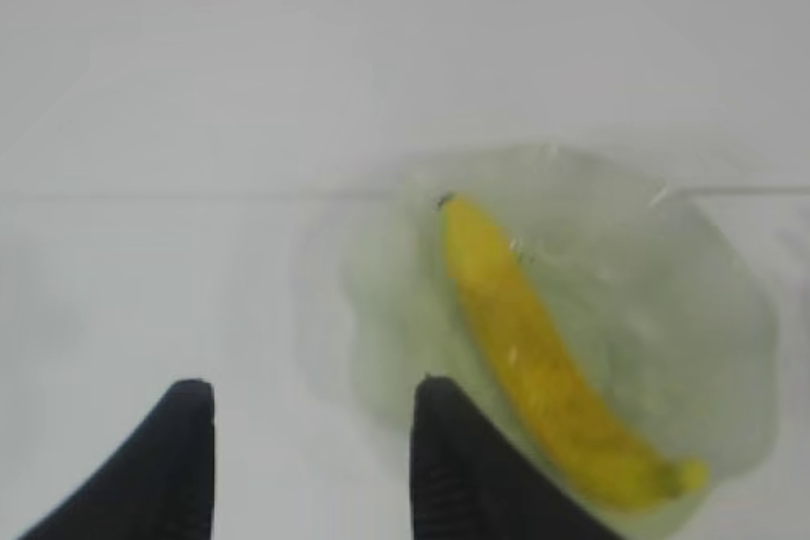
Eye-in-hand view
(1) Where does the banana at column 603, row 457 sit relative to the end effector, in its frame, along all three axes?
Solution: right by 5.3 inches; down by 6.2 inches; forward by 8.1 inches
